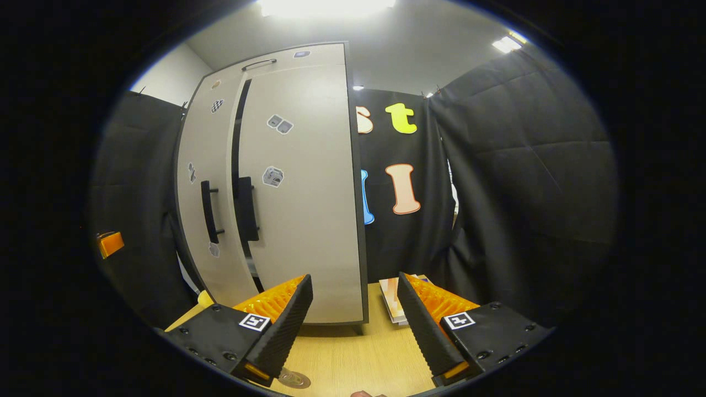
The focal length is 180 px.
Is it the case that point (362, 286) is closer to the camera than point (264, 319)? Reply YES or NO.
NO

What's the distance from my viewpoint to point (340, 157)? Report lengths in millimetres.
334

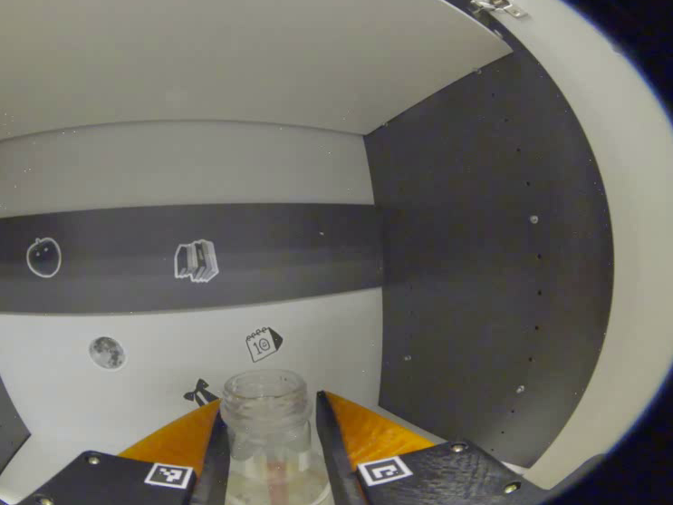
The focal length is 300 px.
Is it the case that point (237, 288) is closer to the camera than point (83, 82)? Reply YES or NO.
NO

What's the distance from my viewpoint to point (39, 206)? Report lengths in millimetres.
177

